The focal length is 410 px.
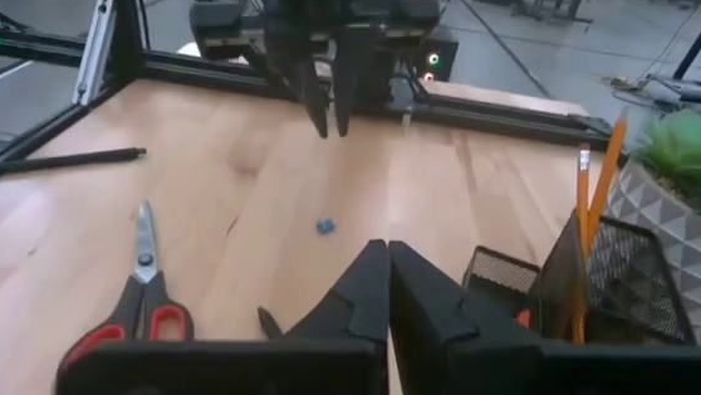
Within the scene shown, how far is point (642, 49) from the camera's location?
4.142 meters

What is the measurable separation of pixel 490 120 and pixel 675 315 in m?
0.421

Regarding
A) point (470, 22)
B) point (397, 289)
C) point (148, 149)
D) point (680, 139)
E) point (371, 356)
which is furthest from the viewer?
point (470, 22)

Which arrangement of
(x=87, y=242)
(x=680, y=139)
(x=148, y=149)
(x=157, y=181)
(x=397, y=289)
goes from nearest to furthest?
(x=397, y=289) → (x=680, y=139) → (x=87, y=242) → (x=157, y=181) → (x=148, y=149)

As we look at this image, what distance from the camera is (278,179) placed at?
439 mm

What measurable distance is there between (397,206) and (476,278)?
0.387 ft

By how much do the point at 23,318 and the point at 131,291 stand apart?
0.216ft

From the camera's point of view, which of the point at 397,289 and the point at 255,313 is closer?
the point at 397,289

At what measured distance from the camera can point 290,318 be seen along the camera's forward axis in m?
0.298

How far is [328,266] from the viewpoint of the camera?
34.7cm

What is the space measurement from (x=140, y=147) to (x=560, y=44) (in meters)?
4.781

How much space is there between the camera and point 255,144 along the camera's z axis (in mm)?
493

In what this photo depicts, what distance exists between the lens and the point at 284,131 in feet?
1.728

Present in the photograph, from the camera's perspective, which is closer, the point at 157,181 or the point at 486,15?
the point at 157,181

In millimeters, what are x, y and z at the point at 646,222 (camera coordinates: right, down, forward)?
(205, 17, 282)

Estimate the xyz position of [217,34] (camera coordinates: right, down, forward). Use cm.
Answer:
(-9.3, -11.4, 28.6)

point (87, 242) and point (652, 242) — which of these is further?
point (87, 242)

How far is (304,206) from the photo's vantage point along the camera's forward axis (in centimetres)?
40.7

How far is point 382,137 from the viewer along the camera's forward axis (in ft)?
1.810

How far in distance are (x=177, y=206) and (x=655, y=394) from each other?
15.44 inches

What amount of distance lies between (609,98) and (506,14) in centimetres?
204.8

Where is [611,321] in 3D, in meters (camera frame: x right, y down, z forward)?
(0.142, 0.068, 0.222)

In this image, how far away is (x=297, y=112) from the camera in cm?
57.7
